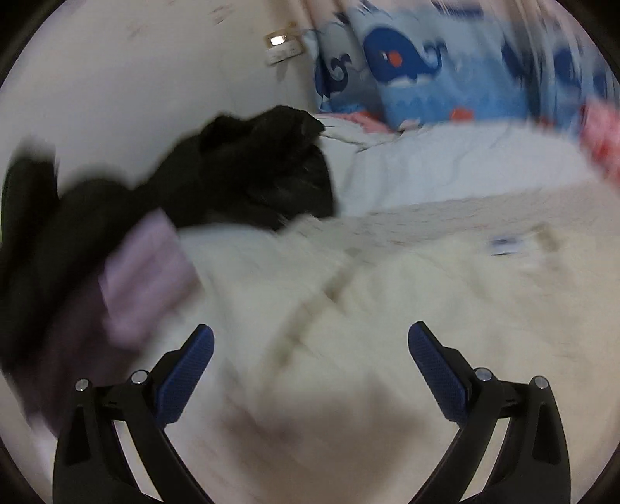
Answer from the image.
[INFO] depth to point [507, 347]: 0.153 m
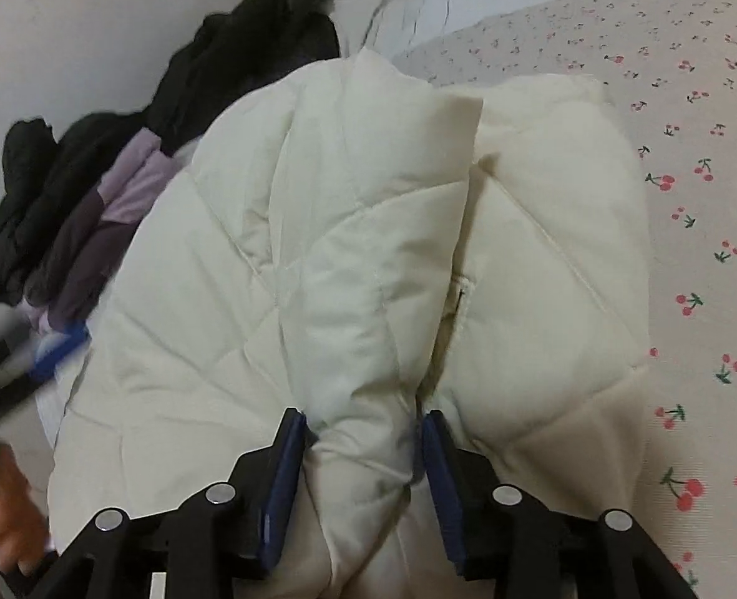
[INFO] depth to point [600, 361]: 0.092 m
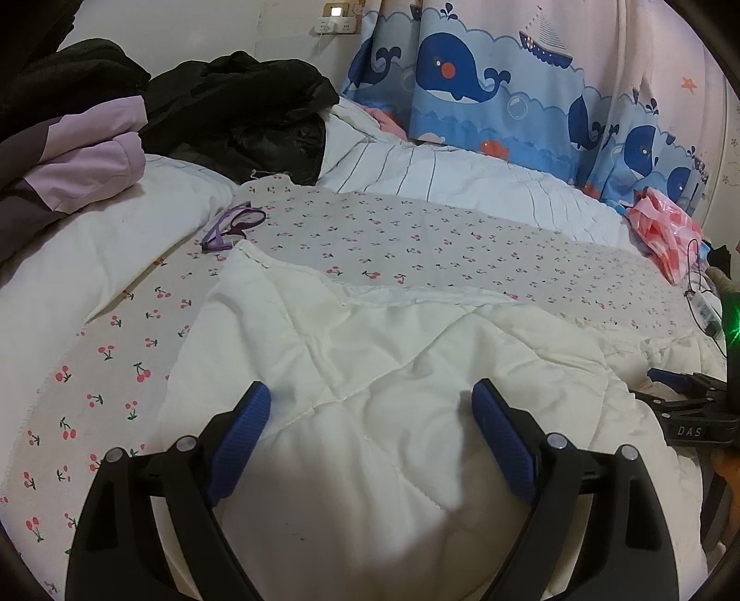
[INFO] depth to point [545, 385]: 0.124 m
